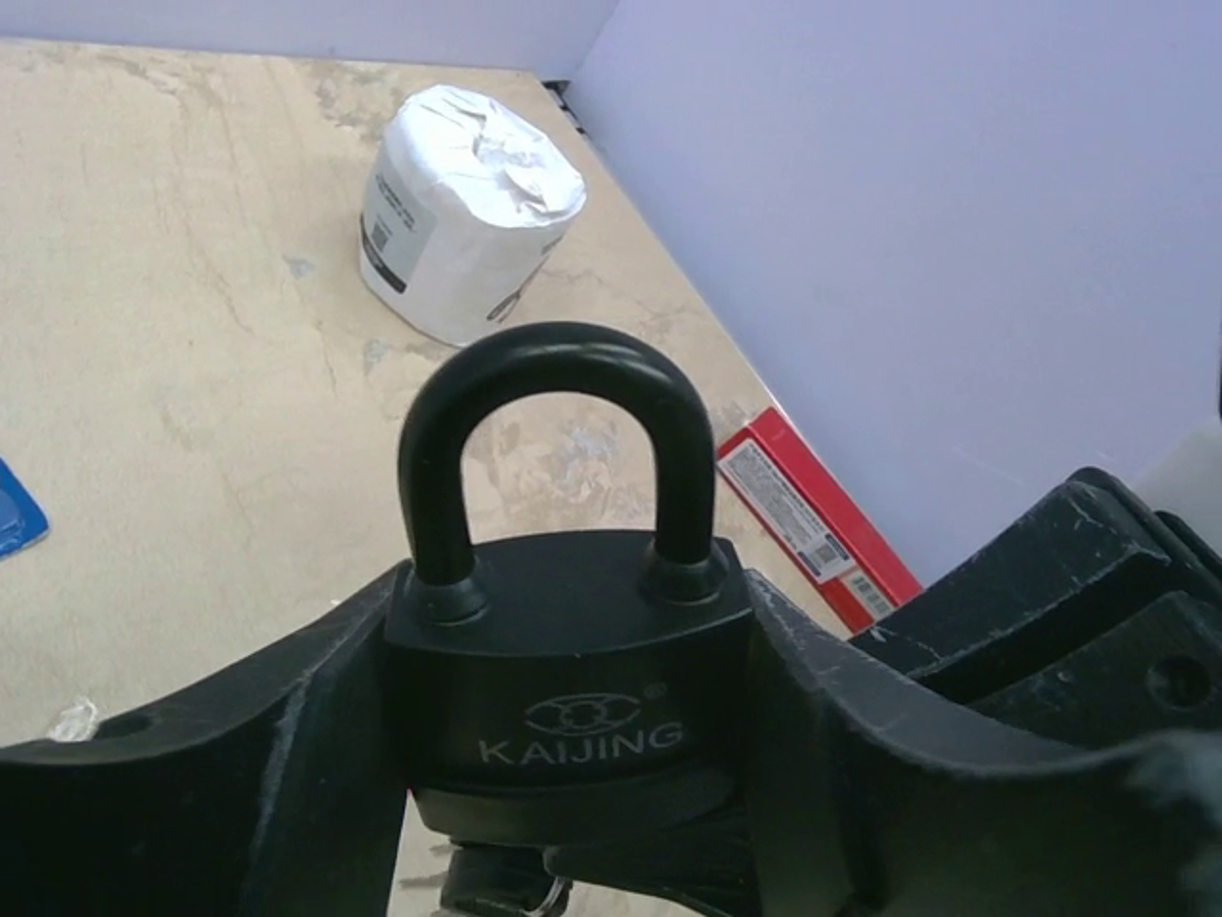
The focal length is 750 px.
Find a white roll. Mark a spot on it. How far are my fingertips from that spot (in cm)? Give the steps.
Where the fingertips would meet: at (582, 587), depth ≈ 14.8 cm
White roll: at (472, 195), depth ≈ 39.9 cm
Forward = object depth − fingertip depth = 39.9 − 14.8 = 25.1 cm
Right of the fingertips ≈ -7.3 cm
Down from the fingertips ≈ -16.9 cm
Straight-line distance = √(forward² + right² + down²) = √(25.1² + (-7.3)² + (-16.9)²) = 31.1 cm
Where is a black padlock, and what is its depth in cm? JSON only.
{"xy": [566, 667], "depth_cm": 10.1}
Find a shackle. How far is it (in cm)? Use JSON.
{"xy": [541, 358], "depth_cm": 9.2}
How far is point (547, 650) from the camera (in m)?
0.10
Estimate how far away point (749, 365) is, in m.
0.67
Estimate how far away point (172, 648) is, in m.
0.32
